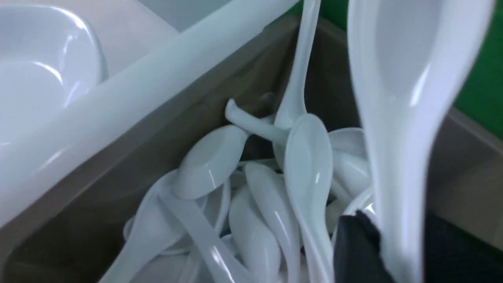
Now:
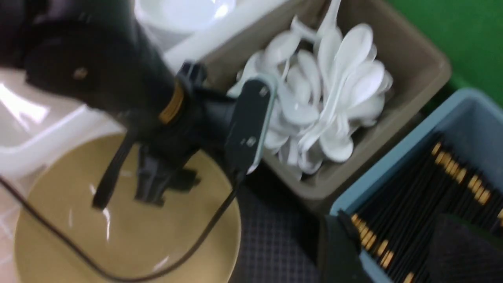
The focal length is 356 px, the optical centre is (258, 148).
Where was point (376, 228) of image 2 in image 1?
out of view
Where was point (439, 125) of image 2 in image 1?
out of view
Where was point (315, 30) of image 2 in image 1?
[271, 118]
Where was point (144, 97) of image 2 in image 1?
out of view
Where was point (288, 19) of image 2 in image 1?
[218, 105]
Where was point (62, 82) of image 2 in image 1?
moved
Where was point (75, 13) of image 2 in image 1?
moved
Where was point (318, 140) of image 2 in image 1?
out of view
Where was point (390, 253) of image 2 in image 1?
out of view
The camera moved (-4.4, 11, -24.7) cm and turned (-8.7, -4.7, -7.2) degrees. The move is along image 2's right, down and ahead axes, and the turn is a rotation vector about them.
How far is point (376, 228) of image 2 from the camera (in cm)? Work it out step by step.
In image 1: out of view, so can't triangulate
Depth ≈ 48.6 cm
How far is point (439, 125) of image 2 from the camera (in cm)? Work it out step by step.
In image 1: out of view, so can't triangulate
Depth ≈ 52.0 cm
